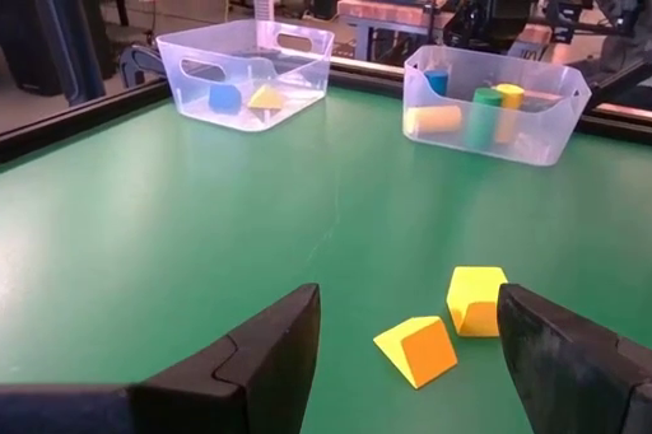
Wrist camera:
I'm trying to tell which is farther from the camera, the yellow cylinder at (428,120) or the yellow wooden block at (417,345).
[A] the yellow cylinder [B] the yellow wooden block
A
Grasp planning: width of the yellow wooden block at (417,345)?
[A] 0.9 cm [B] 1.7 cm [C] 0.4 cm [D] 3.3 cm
D
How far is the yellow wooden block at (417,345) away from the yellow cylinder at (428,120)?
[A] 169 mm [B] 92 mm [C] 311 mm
C
